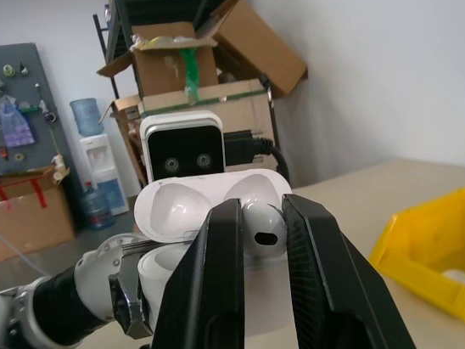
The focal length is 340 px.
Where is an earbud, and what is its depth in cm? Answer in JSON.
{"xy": [262, 229], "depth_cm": 9.2}
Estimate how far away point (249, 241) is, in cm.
9.4
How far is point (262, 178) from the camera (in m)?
0.120
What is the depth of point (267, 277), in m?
0.101
